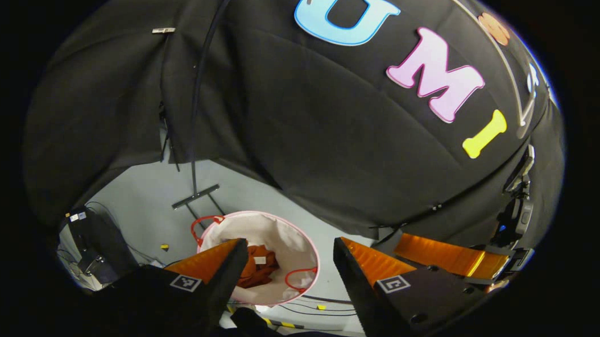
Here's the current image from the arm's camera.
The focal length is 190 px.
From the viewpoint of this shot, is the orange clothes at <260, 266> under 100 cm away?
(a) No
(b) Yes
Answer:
(b)
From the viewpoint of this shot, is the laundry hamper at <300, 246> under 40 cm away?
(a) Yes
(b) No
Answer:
(b)
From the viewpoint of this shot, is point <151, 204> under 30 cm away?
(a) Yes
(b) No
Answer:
(b)
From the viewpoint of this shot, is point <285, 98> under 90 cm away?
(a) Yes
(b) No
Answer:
(a)
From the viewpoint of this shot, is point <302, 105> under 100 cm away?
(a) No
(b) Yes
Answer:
(b)
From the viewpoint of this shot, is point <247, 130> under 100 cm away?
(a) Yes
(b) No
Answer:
(a)
